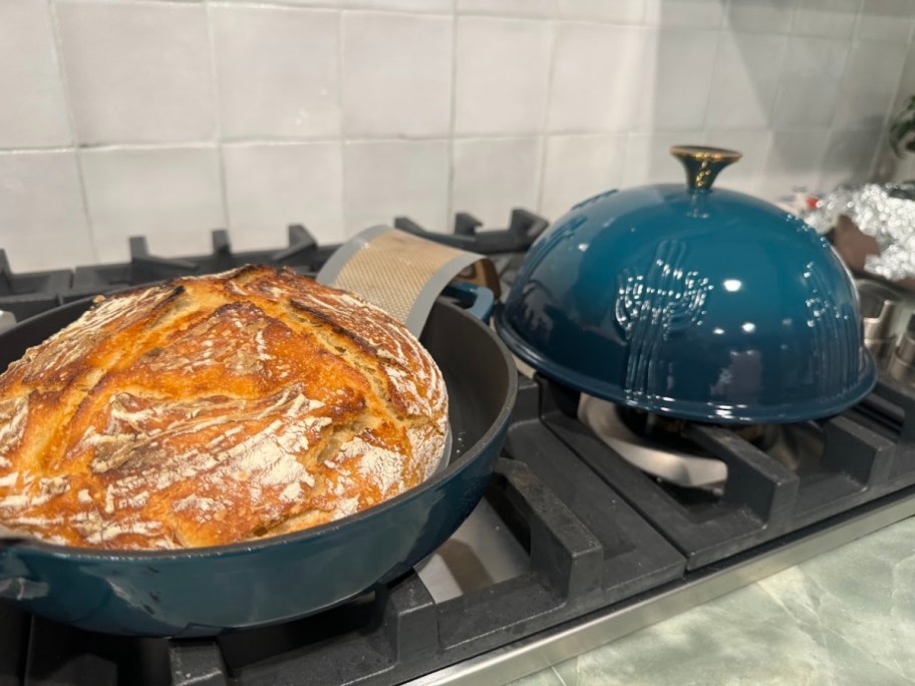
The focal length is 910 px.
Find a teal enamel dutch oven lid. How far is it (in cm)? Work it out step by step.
Location: (690, 306)
Edges: (519, 273), (862, 336)
Span in pixels = √((862 − 519)² + (336 − 273)²) = 349 px
Physical span ≈ 25.5 cm
Depth = focal length × physical span / span in pixels = 910 × 25.5 / 349 = 66.5 cm
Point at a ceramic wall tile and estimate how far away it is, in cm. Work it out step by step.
Location: (396, 75)
Edges: (394, 14), (398, 135)
Span in pixels = √((398 − 394)² + (135 − 14)²) = 121 px
Physical span ≈ 12.3 cm
Depth = focal length × physical span / span in pixels = 910 × 12.3 / 121 = 92.5 cm
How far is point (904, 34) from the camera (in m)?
1.210
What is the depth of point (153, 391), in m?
0.537
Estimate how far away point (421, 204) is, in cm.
99.3
